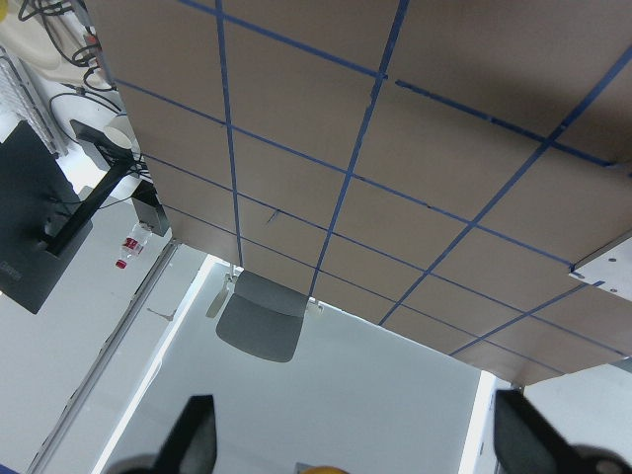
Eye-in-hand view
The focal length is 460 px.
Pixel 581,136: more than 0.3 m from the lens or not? yep
